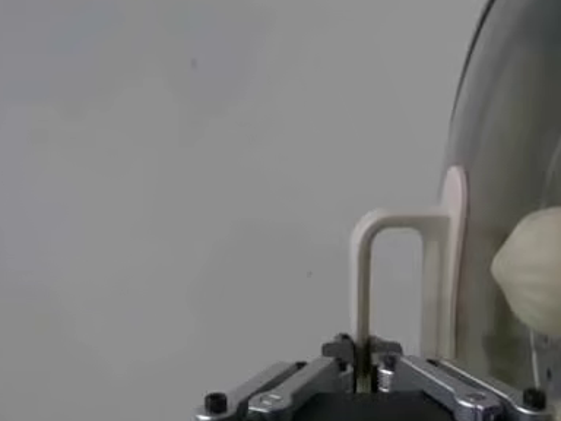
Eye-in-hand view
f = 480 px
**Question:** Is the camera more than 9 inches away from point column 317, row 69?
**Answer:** yep

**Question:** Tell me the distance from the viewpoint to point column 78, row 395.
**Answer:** 23.9 inches

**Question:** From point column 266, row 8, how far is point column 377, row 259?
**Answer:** 11.7 inches

